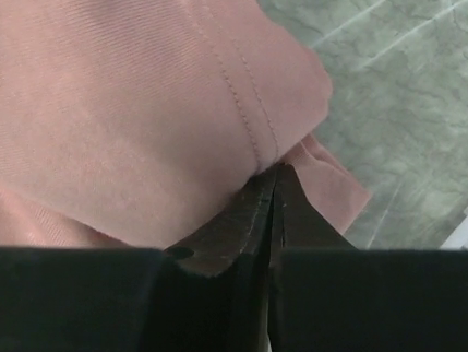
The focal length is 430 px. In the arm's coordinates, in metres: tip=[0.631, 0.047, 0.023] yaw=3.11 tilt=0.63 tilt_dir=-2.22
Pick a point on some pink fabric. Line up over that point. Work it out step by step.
Pink fabric: pixel (117, 81)
Going straight down, the gripper lands at: (276, 173)
Error right in the picture ≈ -0.046 m
Error up in the picture ≈ 0.040 m
Picture right, in the arm's axes = (cos(yaw), sin(yaw)) = (cos(3.11), sin(3.11)) = (-1.000, 0.032)
Picture up, in the arm's axes = (-sin(yaw), cos(yaw)) = (-0.032, -1.000)
Move = error right × picture right + error up × picture up = -0.046 × (-1.000, 0.032) + 0.040 × (-0.032, -1.000) = (0.045, -0.041) m
New position = tip + move = (0.631, 0.047) + (0.045, -0.041) = (0.676, 0.006) m
Distance to move = √(0.045² + (-0.041)²) = 0.061 m
Lined up before moving (within 0.02 m)? 0.061 ≥ 0.02, so no
